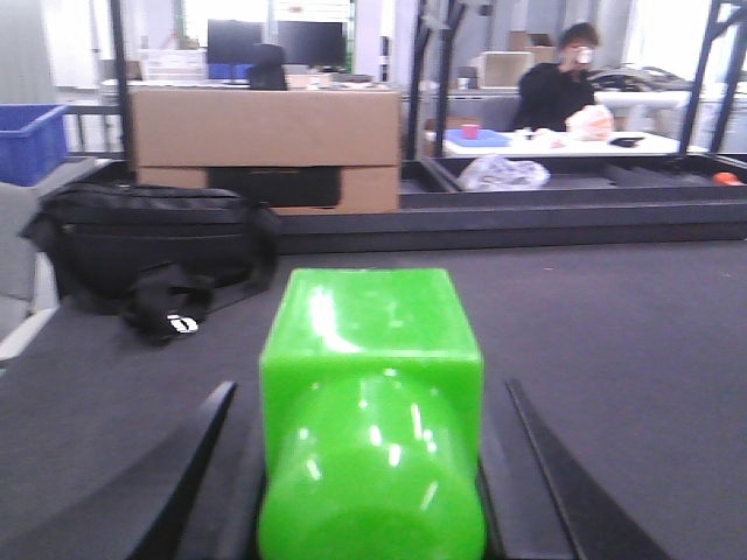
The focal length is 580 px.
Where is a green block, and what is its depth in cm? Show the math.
Location: (371, 361)
Endpoints: (264, 414), (479, 414)
Span in pixels = 479 − 264 = 215 px
Real span ≈ 3.5 cm
Depth = focal length × real span / span in pixels = 580 × 3.5 / 215 = 9.4 cm
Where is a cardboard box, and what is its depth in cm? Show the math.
Location: (184, 127)
Endpoints: (134, 128), (398, 127)
Span in pixels = √((398 − 134)² + (128 − 127)²) = 264 px
Real span ≈ 43.7 cm
Depth = focal length × real span / span in pixels = 580 × 43.7 / 264 = 96.0 cm
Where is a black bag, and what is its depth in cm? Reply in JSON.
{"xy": [144, 253], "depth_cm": 83.7}
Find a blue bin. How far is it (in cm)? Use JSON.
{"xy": [32, 128], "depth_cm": 143.4}
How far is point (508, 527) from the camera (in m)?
0.077
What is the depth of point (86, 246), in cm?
81.9
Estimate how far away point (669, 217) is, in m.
1.109
